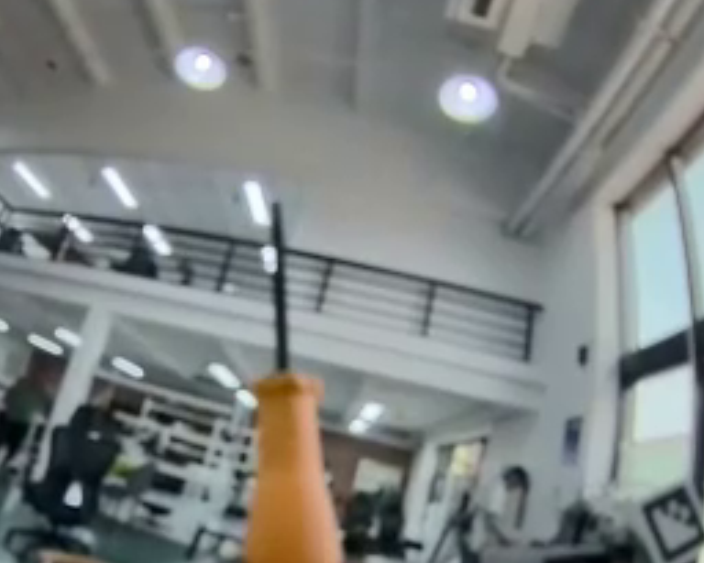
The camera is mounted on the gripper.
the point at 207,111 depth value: 5.77 metres
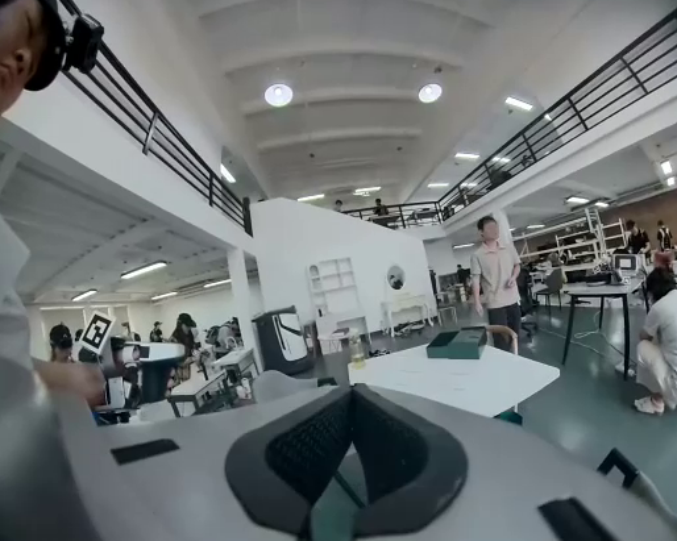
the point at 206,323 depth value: 5.57 metres
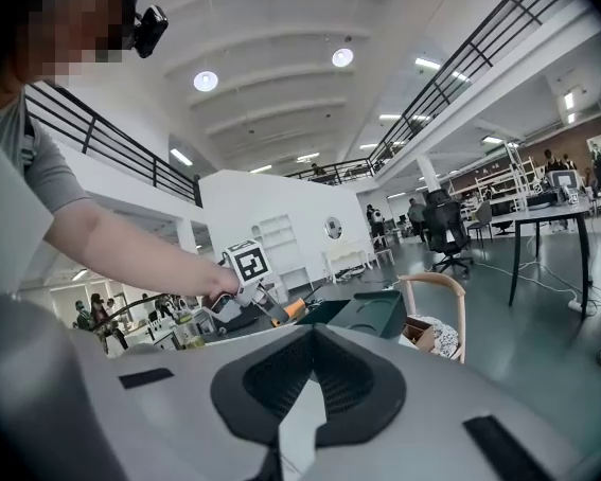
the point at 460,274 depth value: 1.49 metres
